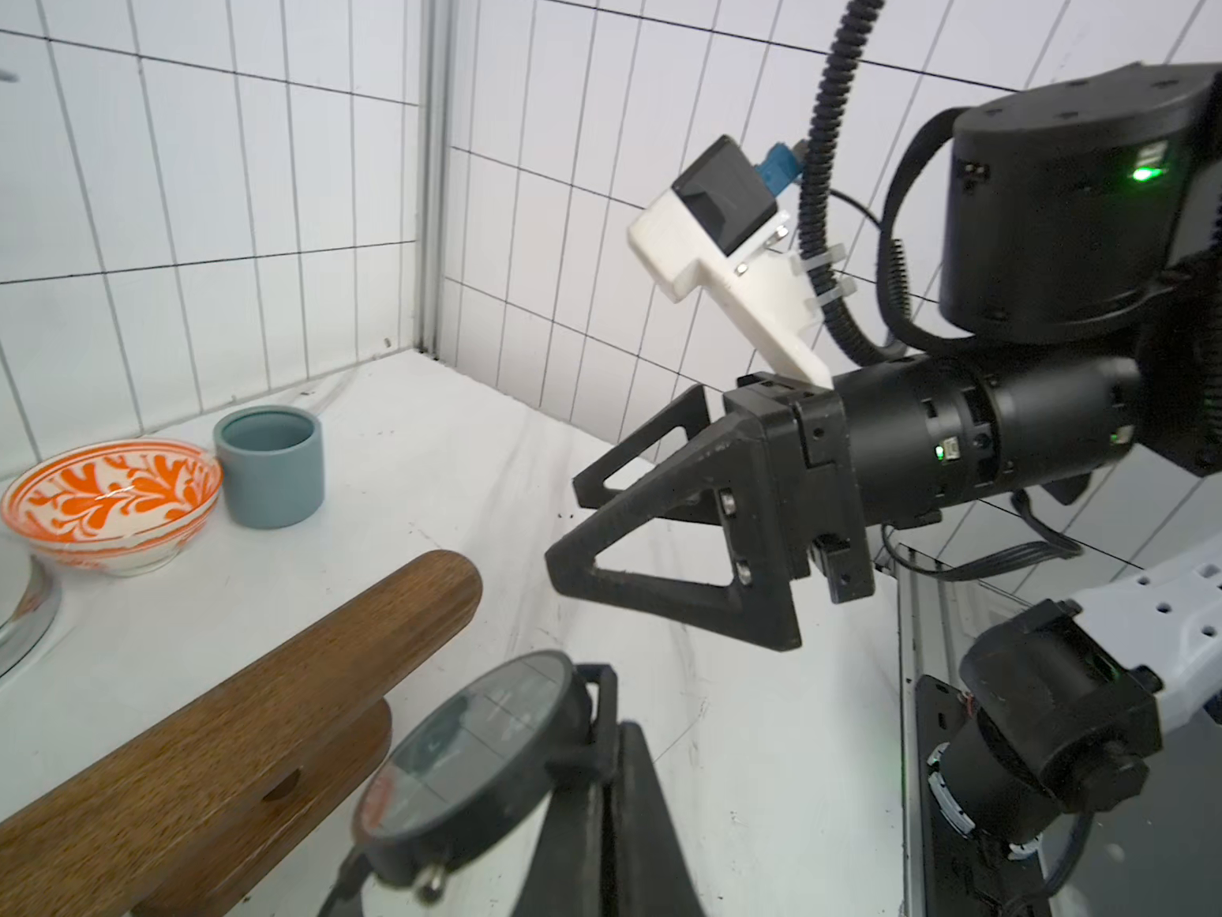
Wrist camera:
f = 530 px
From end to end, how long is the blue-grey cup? 9.9 cm
